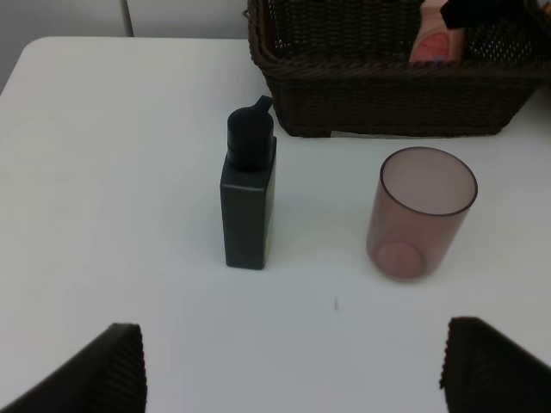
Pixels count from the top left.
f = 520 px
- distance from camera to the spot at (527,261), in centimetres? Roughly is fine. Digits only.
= 45
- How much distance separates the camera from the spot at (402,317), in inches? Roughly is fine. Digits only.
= 16
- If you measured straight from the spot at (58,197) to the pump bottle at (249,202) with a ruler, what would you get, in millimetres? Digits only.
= 217
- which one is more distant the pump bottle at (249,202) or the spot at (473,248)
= spot at (473,248)
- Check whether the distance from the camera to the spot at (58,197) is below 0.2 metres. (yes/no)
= No.
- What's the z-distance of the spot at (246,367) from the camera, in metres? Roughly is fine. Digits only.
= 0.39
